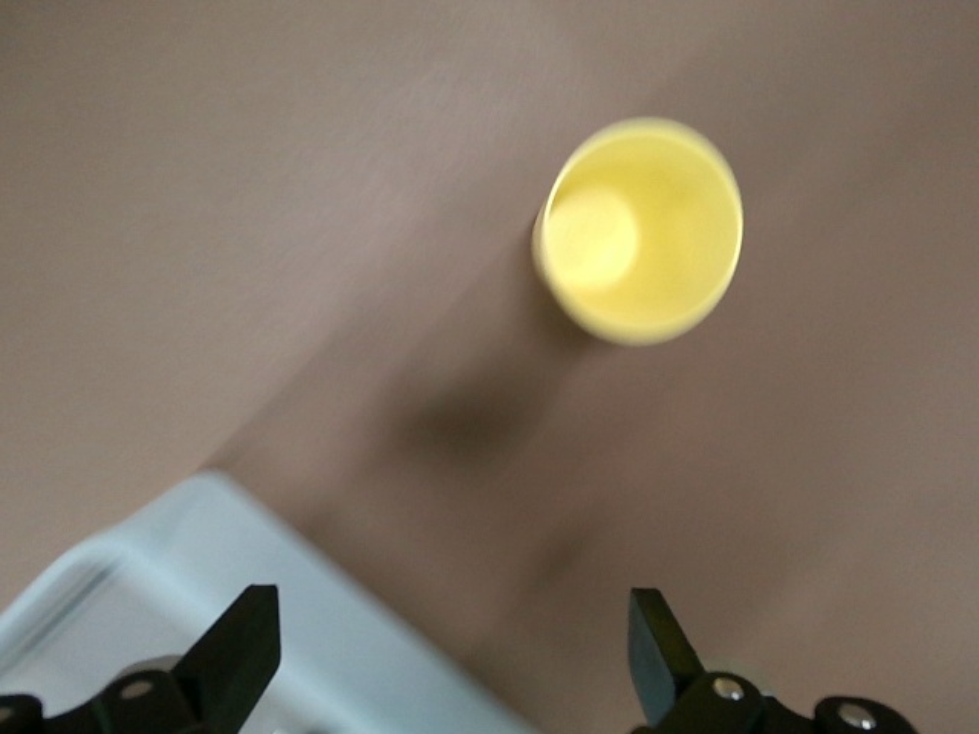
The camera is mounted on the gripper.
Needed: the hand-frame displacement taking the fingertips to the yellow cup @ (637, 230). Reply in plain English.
Shift 3.2 in to the right, 4.8 in up and 5.4 in forward.
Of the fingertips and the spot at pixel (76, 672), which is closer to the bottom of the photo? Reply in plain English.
The spot at pixel (76, 672) is closer to the bottom edge than the fingertips.
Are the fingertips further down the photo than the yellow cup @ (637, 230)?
Yes.
